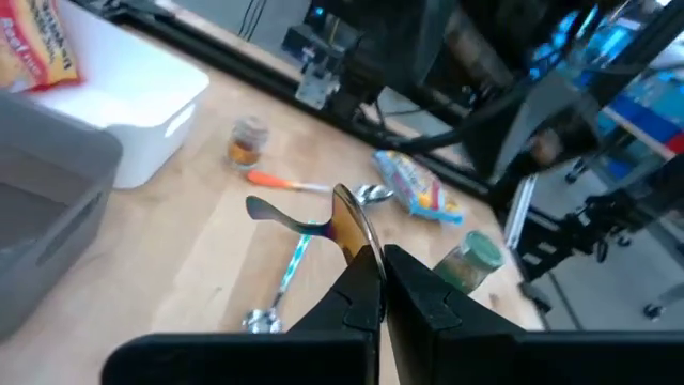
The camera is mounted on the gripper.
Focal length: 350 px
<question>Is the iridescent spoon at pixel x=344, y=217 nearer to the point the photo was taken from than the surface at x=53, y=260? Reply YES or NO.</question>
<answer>YES</answer>
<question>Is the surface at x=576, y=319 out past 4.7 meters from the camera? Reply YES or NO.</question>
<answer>NO</answer>
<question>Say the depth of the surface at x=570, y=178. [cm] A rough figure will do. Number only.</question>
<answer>414</answer>
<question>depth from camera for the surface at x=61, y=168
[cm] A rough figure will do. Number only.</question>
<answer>27</answer>
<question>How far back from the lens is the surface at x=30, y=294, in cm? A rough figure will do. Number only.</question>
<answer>20</answer>
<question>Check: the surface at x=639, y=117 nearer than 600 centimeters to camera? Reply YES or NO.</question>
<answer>YES</answer>
